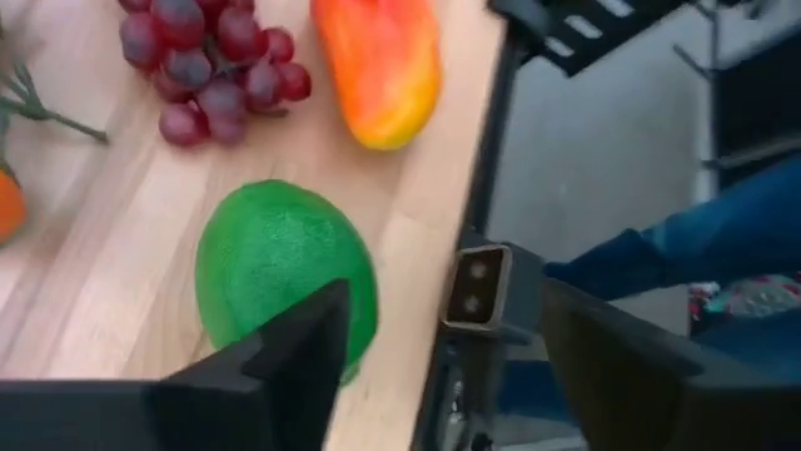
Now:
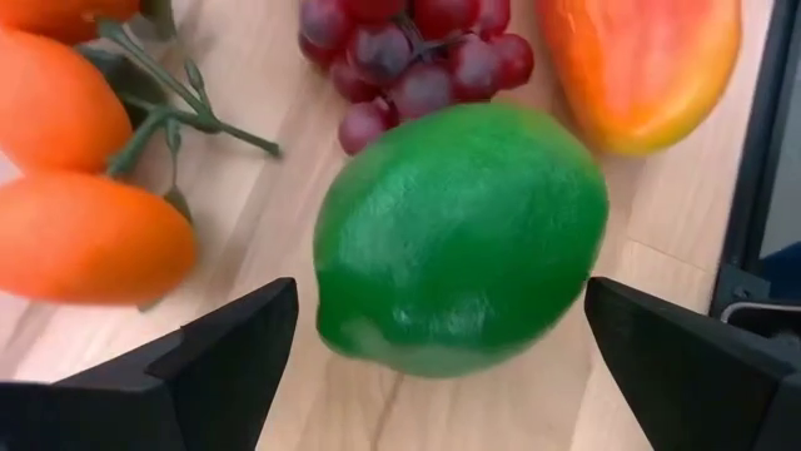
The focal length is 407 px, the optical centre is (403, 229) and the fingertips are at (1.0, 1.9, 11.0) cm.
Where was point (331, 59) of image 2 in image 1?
[152, 68]
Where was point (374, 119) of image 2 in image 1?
[188, 117]
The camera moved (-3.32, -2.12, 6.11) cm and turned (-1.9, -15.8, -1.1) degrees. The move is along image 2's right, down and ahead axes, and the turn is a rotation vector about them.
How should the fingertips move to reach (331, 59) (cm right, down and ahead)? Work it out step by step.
In image 1: (152, 68)
Lens distortion: too large to triangulate
Depth ≈ 13.7 cm
Right of the camera = (x − centre x) × depth ÷ focal length = (331 − 403) × 13.7 ÷ 407 = -2.4 cm
Down from the camera = (y − centre y) × depth ÷ focal length = (59 − 229) × 13.7 ÷ 407 = -5.7 cm
From the fingertips = (right, down, depth) − fingertips = (-2.4, -5.7, 13.7) − (1.0, 1.9, 11.0) = (-3.4, -7.6, 2.7) cm
Between the fingers? no
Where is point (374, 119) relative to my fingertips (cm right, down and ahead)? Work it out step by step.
In image 1: (188, 117)
Lens distortion: too large to triangulate
Depth ≈ 13.4 cm
Right of the camera = (x − centre x) × depth ÷ focal length = (374 − 403) × 13.4 ÷ 407 = -1.0 cm
Down from the camera = (y − centre y) × depth ÷ focal length = (119 − 229) × 13.4 ÷ 407 = -3.6 cm
From the fingertips = (right, down, depth) − fingertips = (-1.0, -3.6, 13.4) − (1.0, 1.9, 11.0) = (-2.0, -5.5, 2.4) cm
Between the fingers? no
